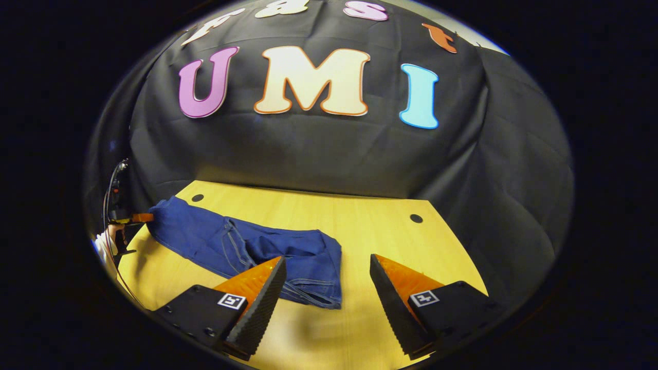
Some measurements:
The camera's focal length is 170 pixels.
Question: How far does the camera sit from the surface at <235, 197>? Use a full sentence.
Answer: From the viewpoint of this photo, the surface at <235, 197> is 54 centimeters away.

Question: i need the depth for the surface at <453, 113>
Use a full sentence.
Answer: The camera sees the surface at <453, 113> at a depth of 39 centimeters.

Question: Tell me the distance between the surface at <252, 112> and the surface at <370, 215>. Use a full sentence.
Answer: As the crow flies, the surface at <252, 112> to the surface at <370, 215> is 54 centimeters.

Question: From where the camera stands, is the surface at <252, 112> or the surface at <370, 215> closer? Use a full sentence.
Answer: Between the surface at <252, 112> and the surface at <370, 215>, the one closer to the camera is the surface at <252, 112>.

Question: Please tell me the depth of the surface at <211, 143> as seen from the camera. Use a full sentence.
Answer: The surface at <211, 143> has a depth from the camera of 43 centimeters.

